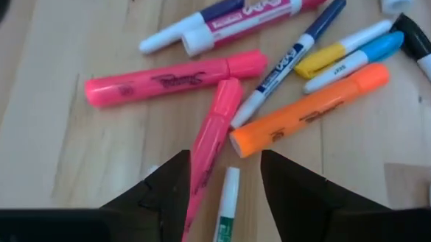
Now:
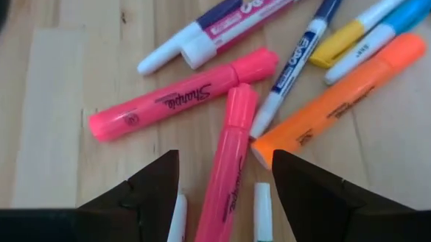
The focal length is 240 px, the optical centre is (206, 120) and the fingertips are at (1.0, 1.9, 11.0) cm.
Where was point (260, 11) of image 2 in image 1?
[259, 16]
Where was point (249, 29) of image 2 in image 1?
[246, 30]
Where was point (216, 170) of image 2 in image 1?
[195, 150]
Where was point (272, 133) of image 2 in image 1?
[250, 126]
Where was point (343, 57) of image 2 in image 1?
[323, 72]
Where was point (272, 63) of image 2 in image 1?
[262, 65]
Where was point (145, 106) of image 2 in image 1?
[141, 81]
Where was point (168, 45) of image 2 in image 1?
[171, 30]
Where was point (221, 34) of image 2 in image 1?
[221, 29]
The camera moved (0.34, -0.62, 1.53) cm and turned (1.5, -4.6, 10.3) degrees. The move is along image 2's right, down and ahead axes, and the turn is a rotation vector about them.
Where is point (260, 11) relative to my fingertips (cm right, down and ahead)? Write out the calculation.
Same point in image 1: (259, 16)
Lens distortion: small
Without the rotation = (259, 16) rotated by (-1.5, 4.6, -10.3) degrees = (260, 12)
Parallax in y = 12 − 11 = 1 px, too small to triangulate
Depth ≈ 15.6 cm
Right of the camera = (x − centre x) × depth / focal length = (260 − 206) × 15.6 / 240 = 3.5 cm
Down from the camera = (y − centre y) × depth / focal length = (11 − 120) × 15.6 / 240 = -7.1 cm
Offset = (right, down, depth) − fingertips = (3.5, -7.1, 15.6) − (1.0, 1.9, 11.0) = (2.5, -9.0, 4.6) cm
Between the fingers? no
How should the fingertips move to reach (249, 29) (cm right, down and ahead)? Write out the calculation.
Same point in image 1: (246, 30)
Lens distortion: small
Without the rotation = (246, 30) rotated by (-1.5, 4.6, -10.3) degrees = (249, 28)
Parallax in y = 28 − 29 = -1 px, too small to triangulate
Depth ≈ 15.8 cm
Right of the camera = (x − centre x) × depth / focal length = (249 − 206) × 15.8 / 240 = 2.8 cm
Down from the camera = (y − centre y) × depth / focal length = (29 − 120) × 15.8 / 240 = -6.0 cm
Offset = (right, down, depth) − fingertips = (2.8, -6.0, 15.8) − (1.0, 1.9, 11.0) = (1.8, -7.9, 4.8) cm
Between the fingers? no
